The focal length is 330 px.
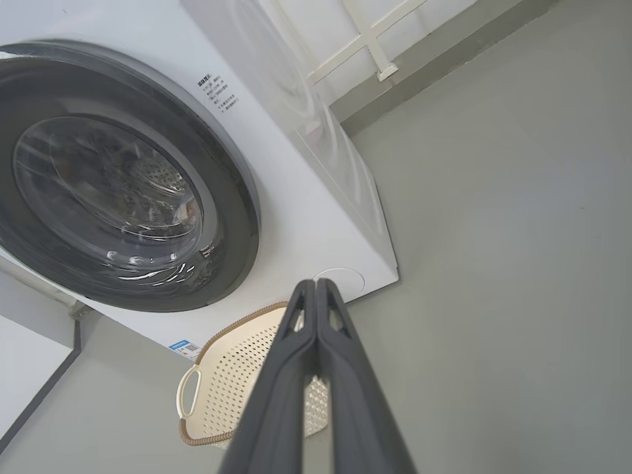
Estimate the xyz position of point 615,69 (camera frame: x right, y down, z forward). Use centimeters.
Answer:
(60.0, -33.6, 64.3)

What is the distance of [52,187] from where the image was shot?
1.641 feet

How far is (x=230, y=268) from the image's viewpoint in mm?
523

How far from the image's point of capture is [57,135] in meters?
0.431

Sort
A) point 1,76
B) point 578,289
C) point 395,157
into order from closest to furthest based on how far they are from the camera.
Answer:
point 1,76
point 578,289
point 395,157

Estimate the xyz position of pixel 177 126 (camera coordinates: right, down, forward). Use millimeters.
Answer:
(-160, -127, 365)

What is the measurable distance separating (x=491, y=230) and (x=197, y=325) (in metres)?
0.614

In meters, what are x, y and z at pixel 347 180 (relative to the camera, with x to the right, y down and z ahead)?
(0.056, -0.102, 0.590)

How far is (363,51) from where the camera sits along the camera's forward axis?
109.8 cm

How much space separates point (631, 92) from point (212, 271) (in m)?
0.816

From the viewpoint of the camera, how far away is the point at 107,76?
32.3cm

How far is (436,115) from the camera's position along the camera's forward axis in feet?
3.110

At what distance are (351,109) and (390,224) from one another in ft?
1.846

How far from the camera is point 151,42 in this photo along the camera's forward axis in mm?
339

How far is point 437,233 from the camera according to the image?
25.81 inches

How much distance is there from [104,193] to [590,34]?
1.115 meters

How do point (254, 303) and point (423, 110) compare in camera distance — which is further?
point (423, 110)

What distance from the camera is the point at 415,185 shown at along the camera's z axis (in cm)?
79.6

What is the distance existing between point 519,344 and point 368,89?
960 mm

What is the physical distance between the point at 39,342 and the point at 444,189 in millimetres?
1936

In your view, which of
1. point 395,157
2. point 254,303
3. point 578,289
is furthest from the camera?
point 395,157

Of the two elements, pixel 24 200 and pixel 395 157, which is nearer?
pixel 24 200

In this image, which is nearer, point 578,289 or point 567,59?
point 578,289
